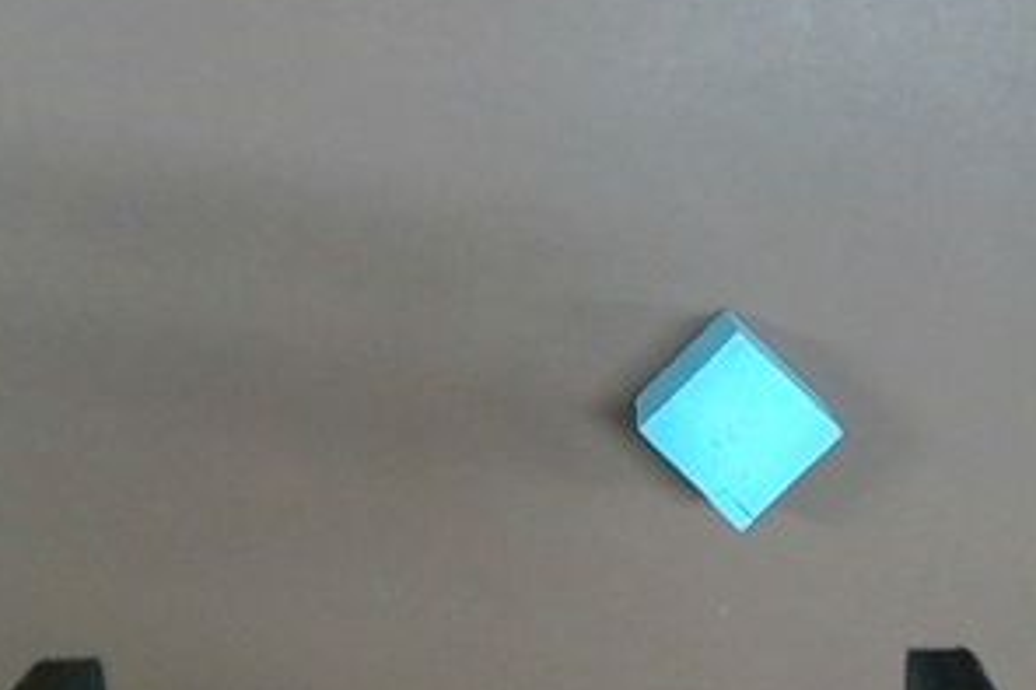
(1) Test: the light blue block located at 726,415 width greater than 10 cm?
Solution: no
